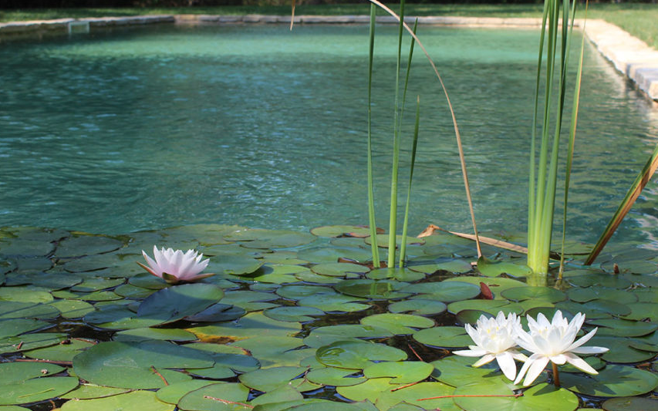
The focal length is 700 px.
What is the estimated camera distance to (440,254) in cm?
216

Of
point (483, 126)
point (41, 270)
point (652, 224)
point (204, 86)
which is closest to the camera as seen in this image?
point (41, 270)

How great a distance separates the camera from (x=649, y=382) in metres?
1.30

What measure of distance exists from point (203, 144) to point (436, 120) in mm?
1594

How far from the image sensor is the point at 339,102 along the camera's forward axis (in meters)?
5.36

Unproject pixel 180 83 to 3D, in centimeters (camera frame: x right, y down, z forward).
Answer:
(-132, -109, 626)

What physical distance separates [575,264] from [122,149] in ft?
8.84

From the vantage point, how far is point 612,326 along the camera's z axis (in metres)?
1.59

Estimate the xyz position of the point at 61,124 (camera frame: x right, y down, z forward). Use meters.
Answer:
(-1.74, -0.53, 4.60)

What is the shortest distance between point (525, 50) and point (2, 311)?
839 centimetres

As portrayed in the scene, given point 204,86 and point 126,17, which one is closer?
point 204,86

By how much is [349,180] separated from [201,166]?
0.79m

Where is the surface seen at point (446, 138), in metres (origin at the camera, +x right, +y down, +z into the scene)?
(0.70, -0.40, 4.18)

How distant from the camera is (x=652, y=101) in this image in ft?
16.6

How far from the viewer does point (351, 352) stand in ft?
4.73

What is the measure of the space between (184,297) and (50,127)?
10.7 ft

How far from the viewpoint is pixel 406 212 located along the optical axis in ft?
6.29

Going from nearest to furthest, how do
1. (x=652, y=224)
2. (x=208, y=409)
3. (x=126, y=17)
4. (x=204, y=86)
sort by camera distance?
(x=208, y=409), (x=652, y=224), (x=204, y=86), (x=126, y=17)

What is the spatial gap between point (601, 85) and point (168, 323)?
5.45m

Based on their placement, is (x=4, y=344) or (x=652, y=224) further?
(x=652, y=224)

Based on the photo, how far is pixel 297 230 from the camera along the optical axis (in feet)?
8.43

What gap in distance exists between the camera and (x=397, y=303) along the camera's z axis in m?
1.74

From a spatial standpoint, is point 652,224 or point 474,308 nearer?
point 474,308
